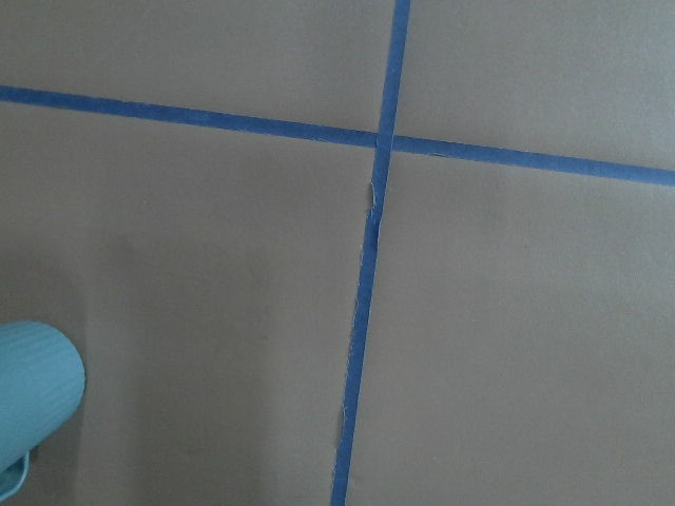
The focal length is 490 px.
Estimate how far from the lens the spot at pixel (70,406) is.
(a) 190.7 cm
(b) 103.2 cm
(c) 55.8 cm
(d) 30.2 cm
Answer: (d) 30.2 cm
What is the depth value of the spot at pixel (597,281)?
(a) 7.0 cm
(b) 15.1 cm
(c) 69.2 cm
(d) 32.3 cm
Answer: (d) 32.3 cm
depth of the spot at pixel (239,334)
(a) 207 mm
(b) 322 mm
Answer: (b) 322 mm
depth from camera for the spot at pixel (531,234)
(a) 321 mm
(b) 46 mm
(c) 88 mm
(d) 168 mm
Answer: (a) 321 mm
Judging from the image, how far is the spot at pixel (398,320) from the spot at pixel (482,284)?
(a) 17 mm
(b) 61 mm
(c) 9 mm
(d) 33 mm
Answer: (b) 61 mm
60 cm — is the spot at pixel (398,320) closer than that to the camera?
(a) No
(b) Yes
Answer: (b) Yes
